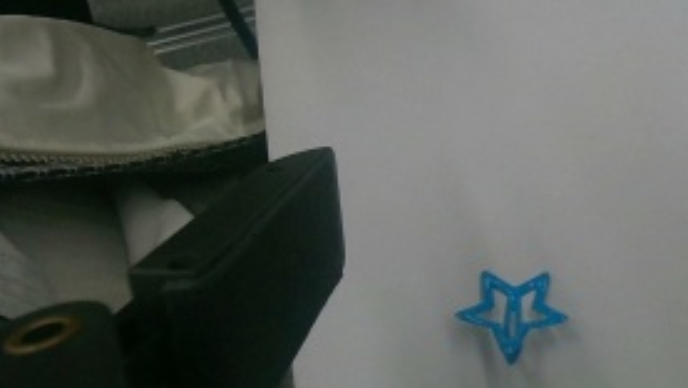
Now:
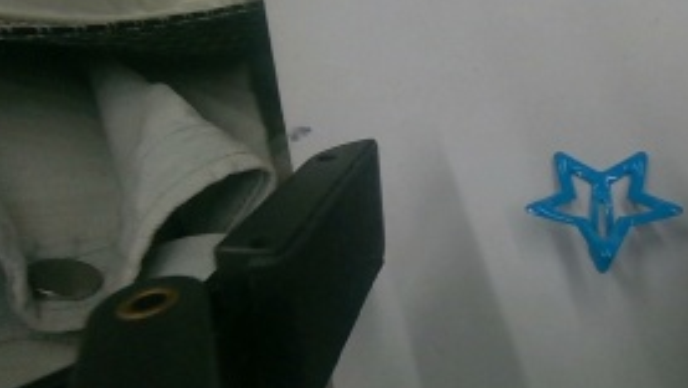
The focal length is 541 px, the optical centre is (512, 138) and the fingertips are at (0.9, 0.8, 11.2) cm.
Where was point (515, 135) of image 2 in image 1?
[452, 257]
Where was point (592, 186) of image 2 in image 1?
[508, 297]
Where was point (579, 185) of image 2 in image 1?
[498, 297]
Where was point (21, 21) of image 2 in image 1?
[73, 156]
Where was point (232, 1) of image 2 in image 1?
[234, 127]
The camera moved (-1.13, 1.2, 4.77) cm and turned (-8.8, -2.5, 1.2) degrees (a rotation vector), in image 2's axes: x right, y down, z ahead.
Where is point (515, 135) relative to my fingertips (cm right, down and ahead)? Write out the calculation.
Same point in image 1: (452, 257)
Lens distortion: small
Corrected for the turn = (452, 257) rotated by (8.8, 2.5, -1.2) degrees = (478, 173)
Shift in y = 173 - 135 = 38 px
Pixels from centre = 173 - 138 = 35 px
Depth = (focal length * move down - pixels from centre * move ahead) / shift = (541 * 1.2 - 35 * 4.77) / 38 = (649.2 - 166.95) / 38 = 482.25 / 38 = 12.7 cm
Right of the camera = (x - centre x) * depth / focal length = (515 - 512) * 12.7 / 541 = 0.1 cm
Down from the camera = (y - centre y) * depth / focal length = (135 - 138) * 12.7 / 541 = -0.1 cm
Offset = (right, down, depth) - fingertips = (0.1, -0.1, 12.7) - (0.9, 0.8, 11.2) = (-0.8, -0.9, 1.5) cm
If I closed now, would that point be between the fingertips? no
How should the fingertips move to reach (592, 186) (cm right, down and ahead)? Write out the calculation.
Same point in image 1: (508, 297)
Lens distortion: small
Corrected for the turn = (508, 297) rotated by (8.8, 2.5, -1.2) degrees = (534, 210)
Shift in x = 534 - 592 = -58 px
Pixels from centre = 534 - 512 = 22 px
Depth = (focal length * move right - pixels from centre * move ahead) / shift = (541 * (-1.13) - 22 * 4.77) / (-58) = (-611.33 - 104.94) / (-58) = -716.27 / (-58) = 12.3 cm
Right of the camera = (x - centre x) * depth / focal length = (592 - 512) * 12.3 / 541 = 1.8 cm
Down from the camera = (y - centre y) * depth / focal length = (186 - 138) * 12.3 / 541 = 1.1 cm
Offset = (right, down, depth) - fingertips = (1.8, 1.1, 12.3) - (0.9, 0.8, 11.2) = (0.9, 0.3, 1.1) cm
If I closed now, would that point be between the fingertips? maybe
